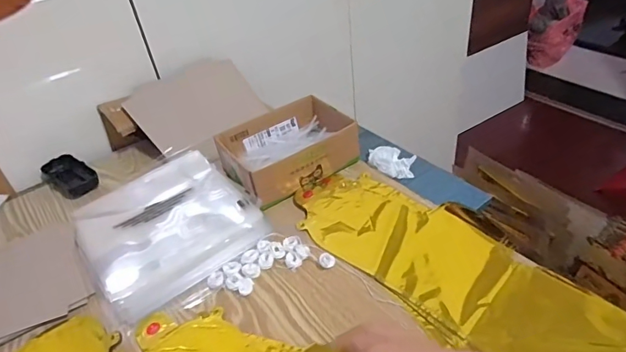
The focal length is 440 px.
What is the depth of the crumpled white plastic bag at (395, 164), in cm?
67.6
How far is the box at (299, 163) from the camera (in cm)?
67.6
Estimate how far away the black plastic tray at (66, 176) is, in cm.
70.7
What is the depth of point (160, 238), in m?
0.594
